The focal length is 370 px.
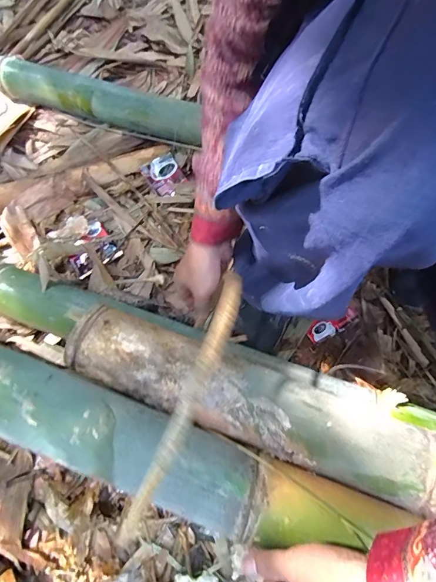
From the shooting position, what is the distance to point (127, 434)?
403mm

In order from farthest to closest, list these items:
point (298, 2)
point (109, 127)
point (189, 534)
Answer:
1. point (109, 127)
2. point (189, 534)
3. point (298, 2)

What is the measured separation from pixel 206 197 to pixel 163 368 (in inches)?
8.41

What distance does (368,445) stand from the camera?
0.41m

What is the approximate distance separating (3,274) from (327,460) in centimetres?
53.6

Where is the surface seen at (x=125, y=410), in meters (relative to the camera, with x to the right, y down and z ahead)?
(-0.105, 0.136, 0.424)

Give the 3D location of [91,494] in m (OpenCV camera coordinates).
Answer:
(-0.184, 0.297, 0.544)

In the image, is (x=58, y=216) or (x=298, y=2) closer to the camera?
(x=298, y=2)

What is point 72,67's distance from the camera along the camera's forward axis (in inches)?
34.25

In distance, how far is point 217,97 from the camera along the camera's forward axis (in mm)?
401

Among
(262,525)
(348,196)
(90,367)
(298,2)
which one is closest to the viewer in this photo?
(348,196)

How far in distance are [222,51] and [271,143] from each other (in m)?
0.24

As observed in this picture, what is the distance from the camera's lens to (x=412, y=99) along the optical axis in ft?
0.50

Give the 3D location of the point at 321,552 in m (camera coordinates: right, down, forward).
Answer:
(0.091, 0.231, 0.330)

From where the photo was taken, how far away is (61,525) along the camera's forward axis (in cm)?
52.6

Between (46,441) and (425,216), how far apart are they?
415 millimetres

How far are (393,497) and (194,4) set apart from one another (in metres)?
1.11

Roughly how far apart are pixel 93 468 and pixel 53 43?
95.7 cm

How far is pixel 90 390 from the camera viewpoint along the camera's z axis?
0.44m

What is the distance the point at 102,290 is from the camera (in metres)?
0.64

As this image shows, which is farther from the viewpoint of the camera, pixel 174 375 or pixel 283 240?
pixel 174 375

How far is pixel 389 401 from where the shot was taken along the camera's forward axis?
50.1cm

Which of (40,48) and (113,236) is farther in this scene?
(40,48)
